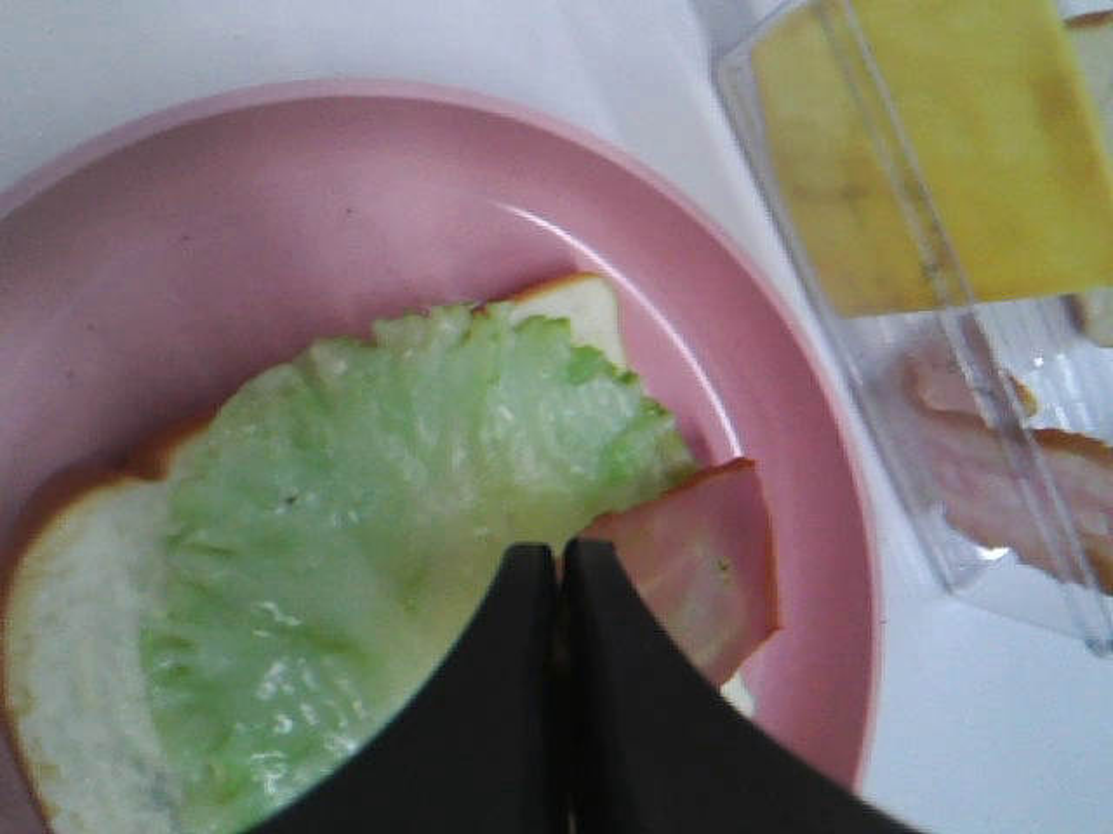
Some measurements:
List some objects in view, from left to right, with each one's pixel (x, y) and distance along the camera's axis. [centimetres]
- white bread slice: [79, 591]; 13.7 cm
- pink plate: [176, 256]; 16.3 cm
- green lettuce leaf: [339, 522]; 15.2 cm
- bacon slice: [699, 555]; 17.5 cm
- clear plastic container: [936, 179]; 19.3 cm
- bacon slice: [967, 461]; 22.7 cm
- yellow cheese slice: [993, 106]; 17.7 cm

